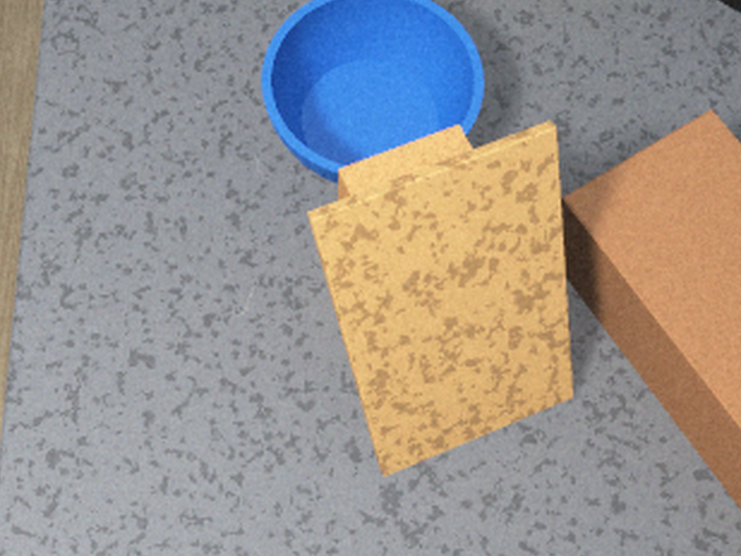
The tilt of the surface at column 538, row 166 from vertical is 35 degrees.
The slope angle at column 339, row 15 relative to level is 76 degrees.
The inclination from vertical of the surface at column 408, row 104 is 90 degrees.
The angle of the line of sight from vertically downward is 22 degrees.
